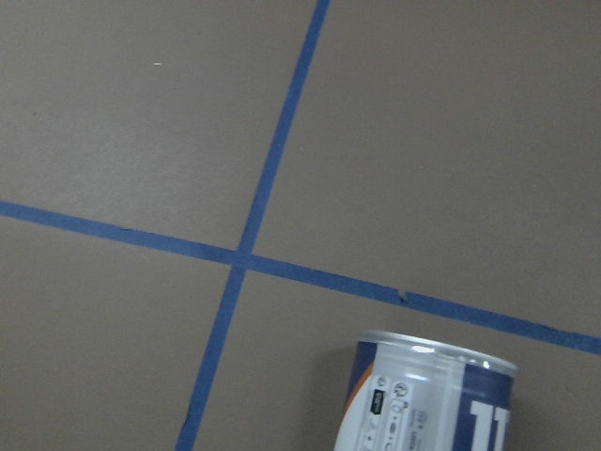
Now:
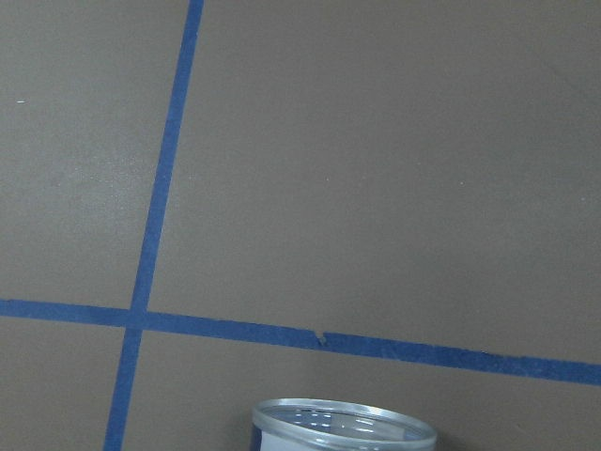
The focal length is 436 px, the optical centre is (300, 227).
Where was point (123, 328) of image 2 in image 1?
[229, 265]
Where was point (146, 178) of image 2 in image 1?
[261, 145]
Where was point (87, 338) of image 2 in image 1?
[197, 270]
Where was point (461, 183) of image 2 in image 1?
[532, 186]
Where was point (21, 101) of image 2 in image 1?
[157, 63]
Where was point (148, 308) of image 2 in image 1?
[253, 252]
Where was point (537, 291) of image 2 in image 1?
[590, 282]
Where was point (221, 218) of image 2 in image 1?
[324, 186]
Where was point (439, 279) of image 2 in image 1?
[508, 261]
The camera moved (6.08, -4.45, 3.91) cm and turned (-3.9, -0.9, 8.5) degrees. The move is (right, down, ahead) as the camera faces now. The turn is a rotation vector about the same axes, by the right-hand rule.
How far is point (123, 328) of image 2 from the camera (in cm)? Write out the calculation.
Same point in image 1: (229, 265)
Lens distortion: small
Without the rotation = (229, 265) rotated by (3.9, 0.9, -8.5) degrees = (240, 245)
Parallax in x = 240 - 123 = 117 px
Pixels from centre = 240 - 300 = -60 px
Depth = (focal length * move right - pixels from centre * move ahead) / parallax = (436 * 6.08 - (-60) * 3.91) / 117 = (2650.88 - (-234.6)) / 117 = 2885.48 / 117 = 24.7 cm
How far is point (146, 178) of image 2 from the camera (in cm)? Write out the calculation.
Same point in image 1: (261, 145)
Lens distortion: small
Without the rotation = (261, 145) rotated by (3.9, 0.9, -8.5) degrees = (253, 120)
Parallax in x = 253 - 146 = 107 px
Pixels from centre = 253 - 300 = -47 px
Depth = (focal length * move right - pixels from centre * move ahead) / parallax = (436 * 6.08 - (-47) * 3.91) / 107 = (2650.88 - (-183.77)) / 107 = 2834.65 / 107 = 26.5 cm
